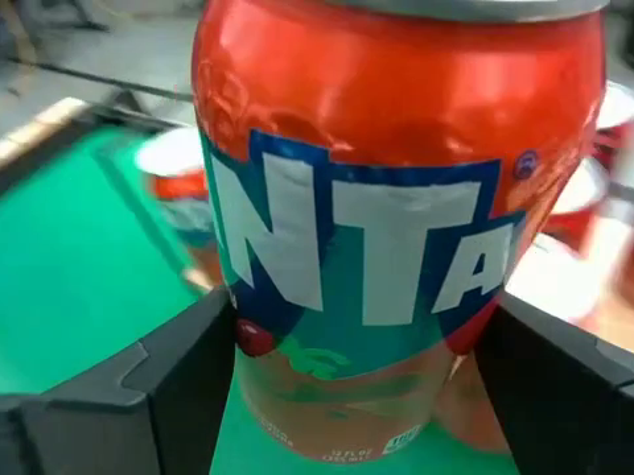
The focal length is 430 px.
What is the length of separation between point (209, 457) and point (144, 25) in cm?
398.0

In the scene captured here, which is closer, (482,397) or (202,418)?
(202,418)

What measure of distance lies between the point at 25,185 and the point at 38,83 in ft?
9.317

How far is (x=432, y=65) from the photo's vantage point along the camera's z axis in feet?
0.160

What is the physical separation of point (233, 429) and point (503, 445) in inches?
7.66

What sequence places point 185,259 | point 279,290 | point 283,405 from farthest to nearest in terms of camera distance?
point 185,259
point 283,405
point 279,290

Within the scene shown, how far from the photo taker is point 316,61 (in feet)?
0.168

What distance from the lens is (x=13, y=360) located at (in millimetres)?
419

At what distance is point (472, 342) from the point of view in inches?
3.52

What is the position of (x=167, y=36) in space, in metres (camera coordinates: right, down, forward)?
(-1.097, -1.475, 3.125)

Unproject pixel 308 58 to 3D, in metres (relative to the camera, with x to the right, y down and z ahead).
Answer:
(-0.001, -0.022, 0.051)

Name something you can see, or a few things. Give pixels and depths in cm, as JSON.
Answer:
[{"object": "red Fanta can", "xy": [398, 198], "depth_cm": 5.6}]

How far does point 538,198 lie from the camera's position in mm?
61

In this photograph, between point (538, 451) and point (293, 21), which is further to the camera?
point (538, 451)

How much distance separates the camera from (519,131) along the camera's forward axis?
0.171 ft

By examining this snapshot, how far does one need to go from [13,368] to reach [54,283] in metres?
0.105

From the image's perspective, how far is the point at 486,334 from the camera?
93 millimetres

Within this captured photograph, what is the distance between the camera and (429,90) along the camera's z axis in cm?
5.0
